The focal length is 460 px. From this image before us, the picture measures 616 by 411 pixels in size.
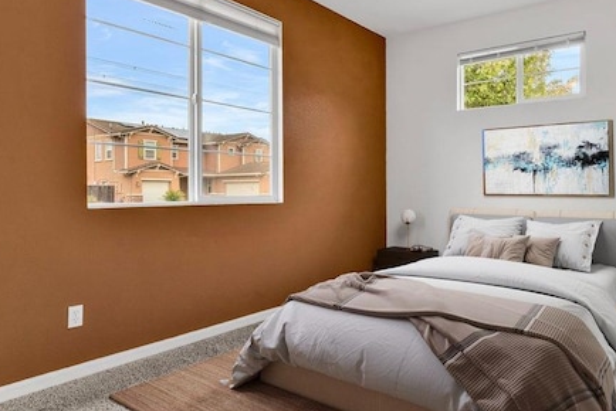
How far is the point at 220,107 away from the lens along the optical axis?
3.72 metres

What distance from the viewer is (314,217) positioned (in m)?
4.45

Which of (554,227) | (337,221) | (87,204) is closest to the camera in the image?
(87,204)

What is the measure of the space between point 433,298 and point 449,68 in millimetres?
3156

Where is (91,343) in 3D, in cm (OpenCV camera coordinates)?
(-129, 83, 302)

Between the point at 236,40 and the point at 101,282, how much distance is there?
208 centimetres

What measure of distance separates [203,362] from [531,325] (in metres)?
2.07

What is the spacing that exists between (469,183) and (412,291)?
96.1 inches

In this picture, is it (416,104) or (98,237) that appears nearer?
(98,237)

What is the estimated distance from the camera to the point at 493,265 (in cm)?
306

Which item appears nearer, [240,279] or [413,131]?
[240,279]

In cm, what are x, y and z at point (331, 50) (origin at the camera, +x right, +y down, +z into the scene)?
(24, -154, 455)

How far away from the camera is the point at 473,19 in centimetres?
451

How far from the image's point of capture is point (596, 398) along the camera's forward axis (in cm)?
167

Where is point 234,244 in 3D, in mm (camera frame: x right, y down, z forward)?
(-561, 305, 3784)

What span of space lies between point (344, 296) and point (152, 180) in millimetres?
1642

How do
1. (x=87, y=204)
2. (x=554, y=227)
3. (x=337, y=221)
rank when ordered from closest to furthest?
(x=87, y=204) < (x=554, y=227) < (x=337, y=221)

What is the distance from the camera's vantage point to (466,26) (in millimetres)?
4579

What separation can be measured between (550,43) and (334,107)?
2.13 m

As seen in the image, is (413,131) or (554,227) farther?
(413,131)

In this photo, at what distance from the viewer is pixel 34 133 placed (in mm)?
2741

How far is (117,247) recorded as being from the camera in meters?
3.11

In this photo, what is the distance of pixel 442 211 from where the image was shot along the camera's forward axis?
4815 millimetres
